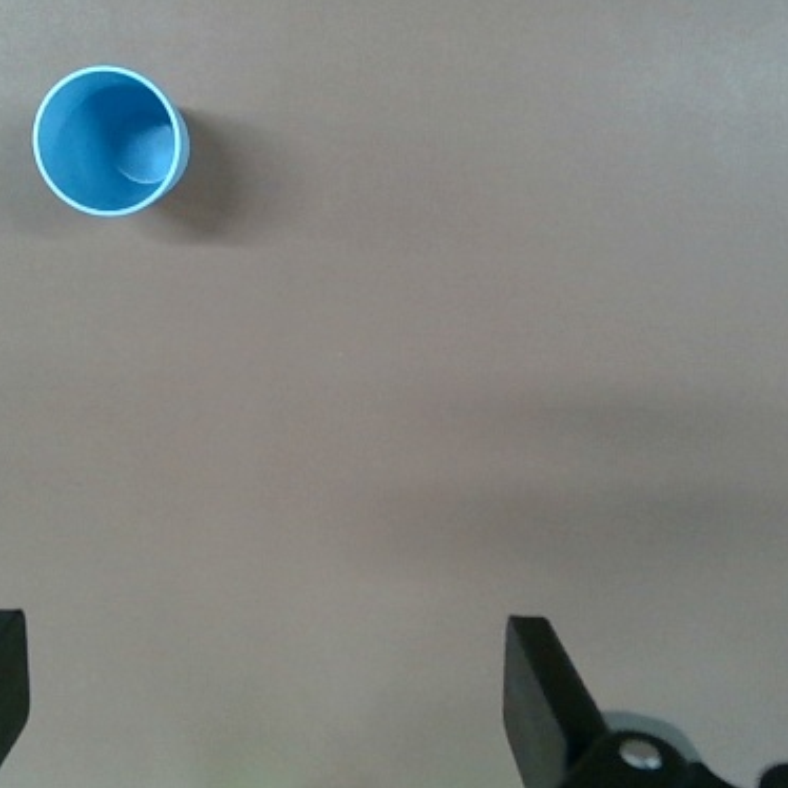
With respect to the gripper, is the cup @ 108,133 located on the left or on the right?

It's left for the cup @ 108,133.

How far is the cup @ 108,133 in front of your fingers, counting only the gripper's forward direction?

The cup @ 108,133 is 0.373 meters ahead.

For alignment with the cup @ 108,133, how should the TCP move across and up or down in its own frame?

Move the gripper 0.125 meters to the left and 0.146 meters up.

